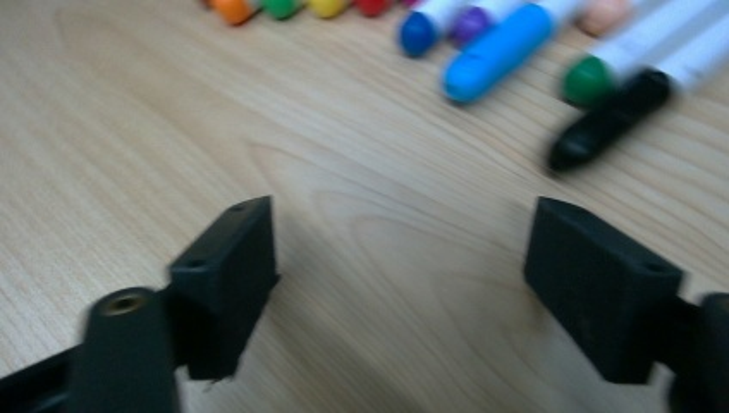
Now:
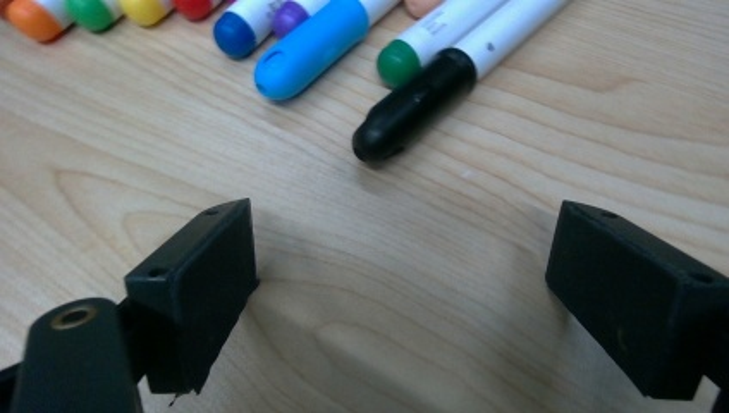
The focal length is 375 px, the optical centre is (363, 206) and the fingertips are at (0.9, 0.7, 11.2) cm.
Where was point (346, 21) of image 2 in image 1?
[531, 33]
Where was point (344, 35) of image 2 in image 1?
[527, 46]
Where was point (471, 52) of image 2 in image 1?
[678, 77]
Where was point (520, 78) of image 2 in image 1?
[711, 108]
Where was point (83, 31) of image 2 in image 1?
[265, 17]
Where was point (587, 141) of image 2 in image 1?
out of view
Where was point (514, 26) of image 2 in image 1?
[721, 54]
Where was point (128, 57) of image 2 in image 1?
[308, 45]
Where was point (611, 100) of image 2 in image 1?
out of view
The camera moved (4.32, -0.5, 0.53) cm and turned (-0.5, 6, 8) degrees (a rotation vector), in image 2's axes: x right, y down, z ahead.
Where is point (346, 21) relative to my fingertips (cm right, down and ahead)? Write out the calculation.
Match in image 1: (531, 33)
Lens distortion: small
With the camera's turn undone = (531, 33) rotated by (0.5, -6, -8) degrees = (462, 17)
Parallax in x = 462 - 346 = 116 px
Pixels from centre = 462 - 363 = 99 px
Depth = (focal length * move right - pixels from centre * move ahead) / parallax = (375 * 4.32 - 99 * 0.53) / 116 = (1620 - 52.47) / 116 = 1567.53 / 116 = 13.5 cm
Right of the camera = (x - centre x) * depth / focal length = (346 - 363) * 13.5 / 375 = -0.6 cm
Down from the camera = (y - centre y) * depth / focal length = (21 - 206) * 13.5 / 375 = -6.7 cm
Offset = (right, down, depth) - fingertips = (-0.6, -6.7, 13.5) - (0.9, 0.7, 11.2) = (-1.5, -7.4, 2.3) cm
Between the fingers? no
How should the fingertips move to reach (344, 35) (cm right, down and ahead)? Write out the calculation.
Match in image 1: (527, 46)
Lens distortion: small
With the camera's turn undone = (527, 46) rotated by (0.5, -6, -8) degrees = (460, 30)
Parallax in x = 460 - 344 = 116 px
Pixels from centre = 460 - 363 = 97 px
Depth = (focal length * move right - pixels from centre * move ahead) / parallax = (375 * 4.32 - 97 * 0.53) / 116 = (1620 - 51.41) / 116 = 1568.59 / 116 = 13.5 cm
Right of the camera = (x - centre x) * depth / focal length = (344 - 363) * 13.5 / 375 = -0.7 cm
Down from the camera = (y - centre y) * depth / focal length = (35 - 206) * 13.5 / 375 = -6.2 cm
Offset = (right, down, depth) - fingertips = (-0.7, -6.2, 13.5) - (0.9, 0.7, 11.2) = (-1.6, -6.9, 2.3) cm
Between the fingers? no
